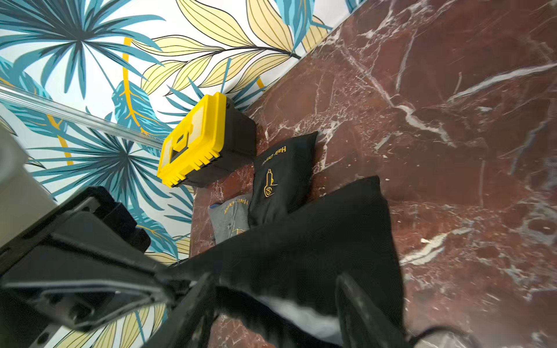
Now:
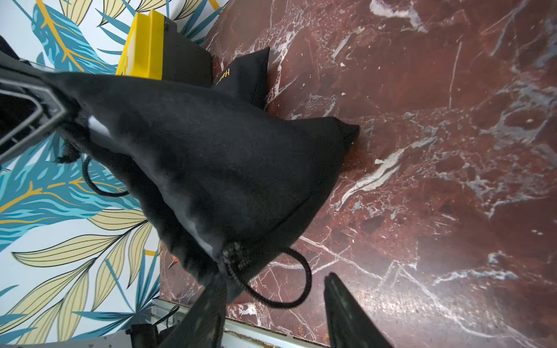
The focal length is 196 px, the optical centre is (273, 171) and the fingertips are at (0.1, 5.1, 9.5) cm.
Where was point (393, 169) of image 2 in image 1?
[438, 249]
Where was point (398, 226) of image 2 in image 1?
[449, 300]
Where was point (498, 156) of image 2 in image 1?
[527, 252]
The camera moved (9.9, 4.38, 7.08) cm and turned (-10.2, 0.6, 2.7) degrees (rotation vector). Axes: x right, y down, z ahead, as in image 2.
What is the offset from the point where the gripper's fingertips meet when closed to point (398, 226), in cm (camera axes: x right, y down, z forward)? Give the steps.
In image 1: (449, 300)
Lens distortion: small
Corrected for the turn = (449, 300) rotated by (10.2, -0.6, -2.7) degrees = (435, 247)
Shift in x = 435 − 398 = 37 px
Pixels from centre = 435 − 273 = 162 px
Depth = (focal length × move right − pixels from centre × move ahead) ÷ shift = (196 × 9.9 − 162 × 7.08) ÷ 37 = (1940.4 − 1146.96) ÷ 37 = 793.44 ÷ 37 = 21.4 cm
Right of the camera ≈ 13.7 cm
Down from the camera ≈ 5.7 cm
Offset = (right, down, depth) − fingertips = (13.7, 5.7, 21.4) − (0.1, 5.1, 9.5) = (13.6, 0.6, 11.9) cm
Between the fingers? no
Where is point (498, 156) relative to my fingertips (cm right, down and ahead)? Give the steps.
In image 1: (527, 252)
Lens distortion: small, but non-square pixels can throw off triangulation
Estimated depth ≈ 16.8 cm
Right of the camera = (x − centre x) × depth ÷ focal length = (498 − 273) × 16.8 ÷ 196 = 19.3 cm
Down from the camera = (y − centre y) × depth ÷ focal length = (156 − 171) × 16.8 ÷ 196 = -1.3 cm
Offset = (right, down, depth) − fingertips = (19.3, -1.3, 16.8) − (0.1, 5.1, 9.5) = (19.2, -6.4, 7.3) cm
Between the fingers? no
